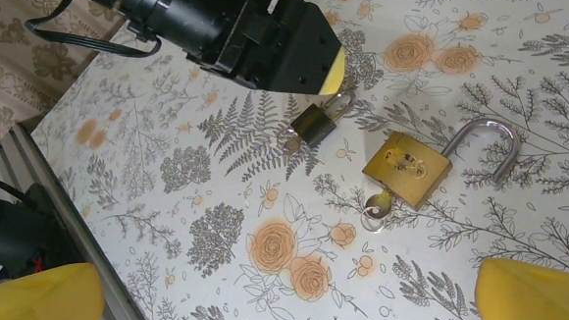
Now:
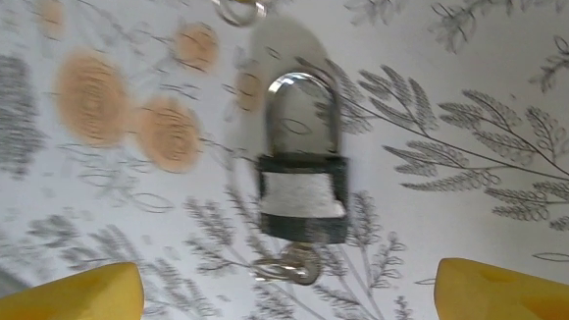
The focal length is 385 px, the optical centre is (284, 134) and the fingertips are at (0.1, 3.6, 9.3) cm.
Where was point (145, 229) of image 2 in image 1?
out of view
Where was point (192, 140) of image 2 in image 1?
[323, 283]
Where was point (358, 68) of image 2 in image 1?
[428, 270]
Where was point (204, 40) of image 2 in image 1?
[349, 232]
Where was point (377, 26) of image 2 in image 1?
[441, 251]
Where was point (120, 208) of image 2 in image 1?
[260, 313]
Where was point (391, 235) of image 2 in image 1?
out of view
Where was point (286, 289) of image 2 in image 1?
out of view
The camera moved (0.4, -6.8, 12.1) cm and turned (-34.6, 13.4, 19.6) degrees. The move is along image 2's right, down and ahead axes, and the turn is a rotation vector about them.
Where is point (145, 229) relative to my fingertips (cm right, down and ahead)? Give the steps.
Same point in image 1: out of view, so can't triangulate
Estimated depth ≈ 16.8 cm
Right of the camera = (x − centre x) × depth / focal length = (145 − 284) × 16.8 / 385 = -6.1 cm
Down from the camera = (y − centre y) × depth / focal length = (229 − 134) × 16.8 / 385 = 4.1 cm
From the fingertips = (right, down, depth) − fingertips = (-6.1, 4.1, 16.8) − (0.1, 3.6, 9.3) = (-6.2, 0.5, 7.5) cm
Between the fingers? no
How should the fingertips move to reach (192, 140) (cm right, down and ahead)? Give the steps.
Same point in image 1: (323, 283)
Lens distortion: small
With the camera's turn undone = (323, 283) rotated by (34.6, -13.4, -19.6) degrees = (238, 40)
Shift in y = 40 − 140 = -100 px
Pixels from centre = 40 − 134 = -94 px
Depth = (focal length × move down − pixels from centre × move ahead) / shift = (385 × (-6.8) − (-94) × 12.1) / (-100) = (-2618 − (-1137.4)) / (-100) = -1480.6 / (-100) = 14.8 cm
Right of the camera = (x − centre x) × depth / focal length = (192 − 284) × 14.8 / 385 = -3.5 cm
Down from the camera = (y − centre y) × depth / focal length = (140 − 134) × 14.8 / 385 = 0.2 cm
From the fingertips = (right, down, depth) − fingertips = (-3.5, 0.2, 14.8) − (0.1, 3.6, 9.3) = (-3.6, -3.4, 5.5) cm
Between the fingers? no
